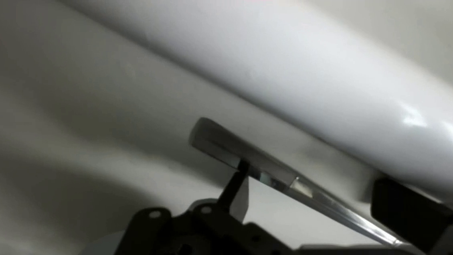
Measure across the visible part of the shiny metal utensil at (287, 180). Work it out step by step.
True size ~ 13.0 cm
Edges: (193, 128), (401, 244)
Apparent size = sqrt((401 - 193)**2 + (244 - 128)**2) = 238 px
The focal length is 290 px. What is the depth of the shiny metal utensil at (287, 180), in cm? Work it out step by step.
Distance from the camera = focal length * true size / apparent size = 290 * 13.0 / 238 = 15.8 cm
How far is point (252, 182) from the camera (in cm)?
15.5
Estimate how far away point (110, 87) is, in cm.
14.1
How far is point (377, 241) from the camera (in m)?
0.17
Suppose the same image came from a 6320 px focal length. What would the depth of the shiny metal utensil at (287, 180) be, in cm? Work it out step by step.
Distance from the camera = focal length * true size / apparent size = 6320 * 13.0 / 238 = 345.2 cm
